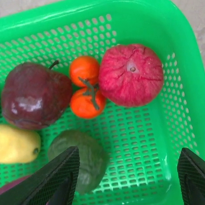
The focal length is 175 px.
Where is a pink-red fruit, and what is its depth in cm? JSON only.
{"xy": [131, 74], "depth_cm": 16.9}
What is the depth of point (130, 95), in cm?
17.1
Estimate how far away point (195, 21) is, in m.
0.24
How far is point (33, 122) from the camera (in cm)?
18.8
